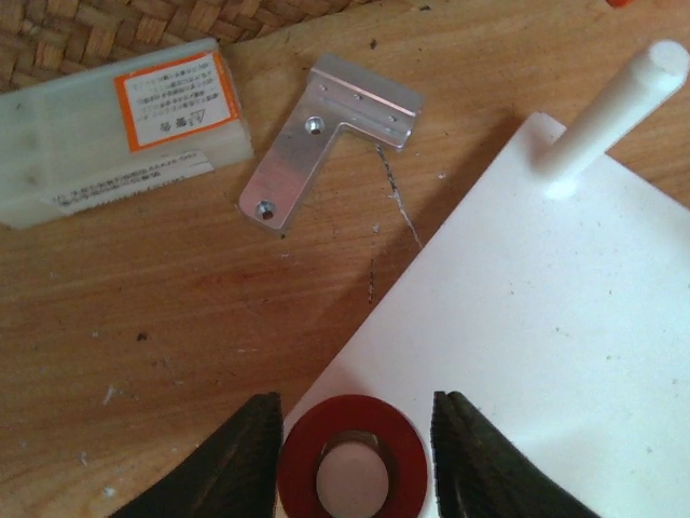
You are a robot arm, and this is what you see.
(1) the wicker basket at pixel (51, 38) relative to the jaws, all three axes please
In centimeters, please.
Solution: left 10.9 / up 8.0 / forward 9.5
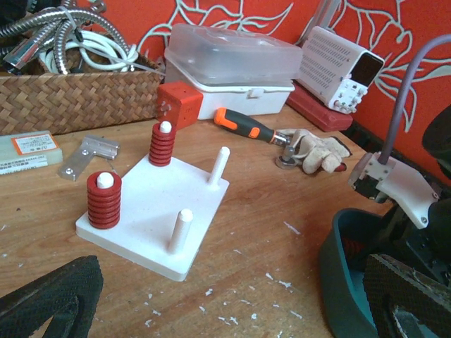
(2) the wicker basket at pixel (39, 100) relative to the jaws, all three axes please
In centimeters, please.
Solution: left 23.0 / up 1.0 / forward 25.4
